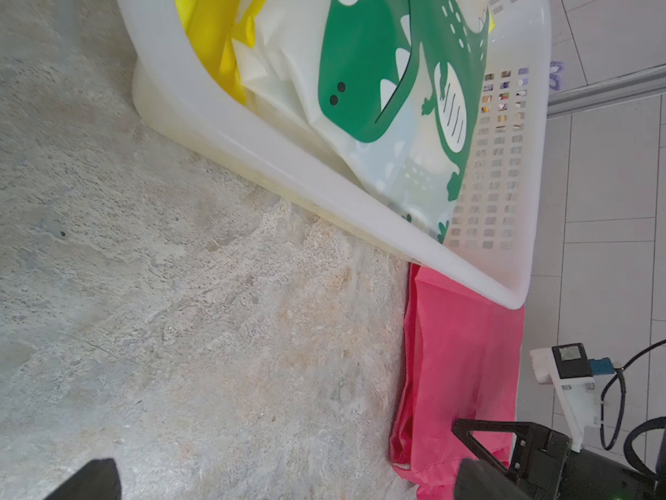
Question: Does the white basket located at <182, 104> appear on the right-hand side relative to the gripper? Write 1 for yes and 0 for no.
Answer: 0

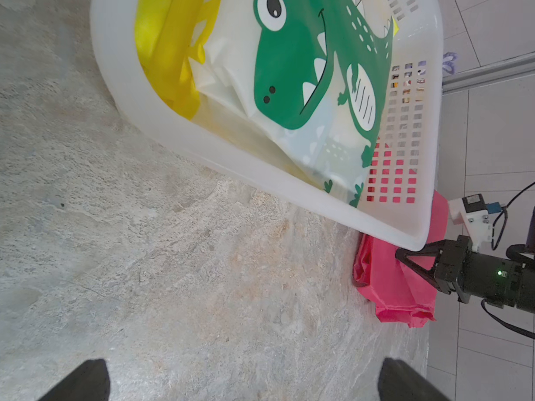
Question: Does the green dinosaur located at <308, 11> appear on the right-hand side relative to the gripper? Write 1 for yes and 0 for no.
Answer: 1

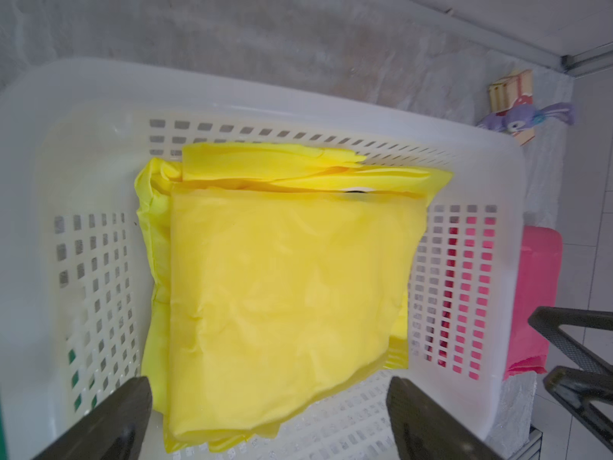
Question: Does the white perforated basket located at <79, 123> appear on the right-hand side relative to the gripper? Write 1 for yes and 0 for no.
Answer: 0

